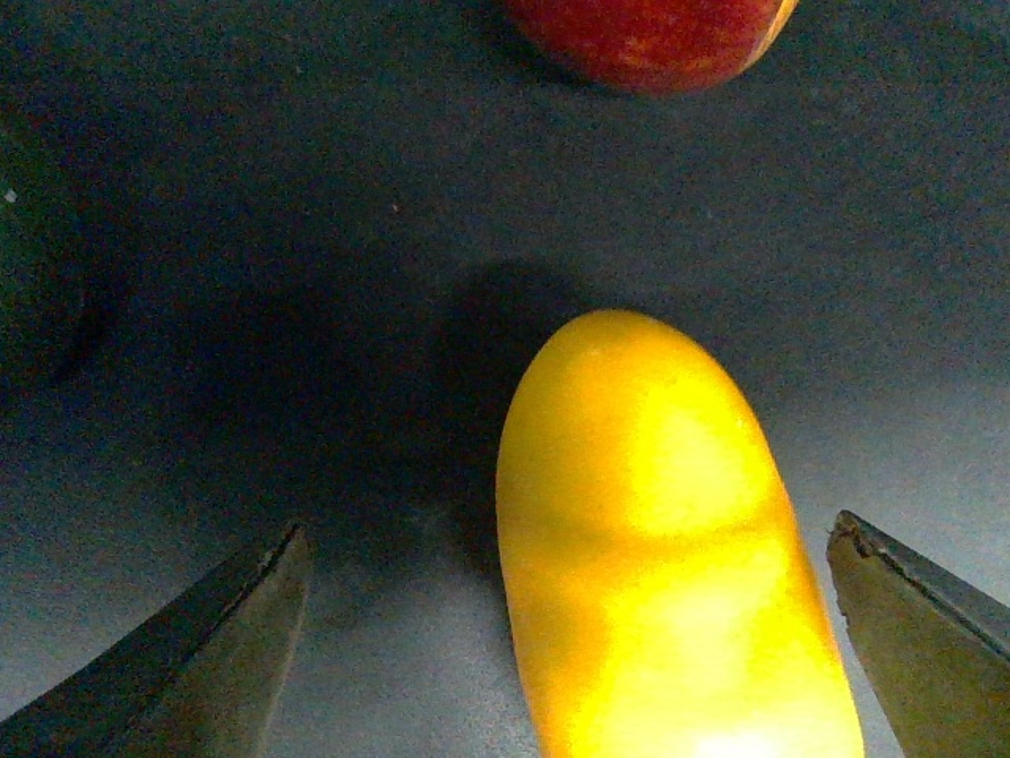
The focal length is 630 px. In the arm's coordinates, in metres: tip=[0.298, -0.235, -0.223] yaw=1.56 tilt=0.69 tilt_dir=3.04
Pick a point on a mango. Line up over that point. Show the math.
Mango: at (663, 553)
Where the gripper would land: (552, 526)
Gap right in the image ≈ 0.016 m
Gap up in the image ≈ -0.004 m
Image right, in the arm's axes = (cos(yaw), sin(yaw)) = (cos(1.56), sin(1.56)) = (0.011, 1.000)
Image up, in the arm's axes = (-sin(yaw), cos(yaw)) = (-1.000, 0.011)
Move = gap right × image right + gap up × image up = 0.016 × (0.011, 1.000) + (-0.004) × (-1.000, 0.011) = (0.004, 0.016) m
New position = tip + move = (0.298, -0.235) + (0.004, 0.016) = (0.302, -0.219) m
Distance to move = √(0.004² + 0.016²) = 0.016 m
Lined up before the move (within 0.02 m)? 0.016 < 0.02, so yes
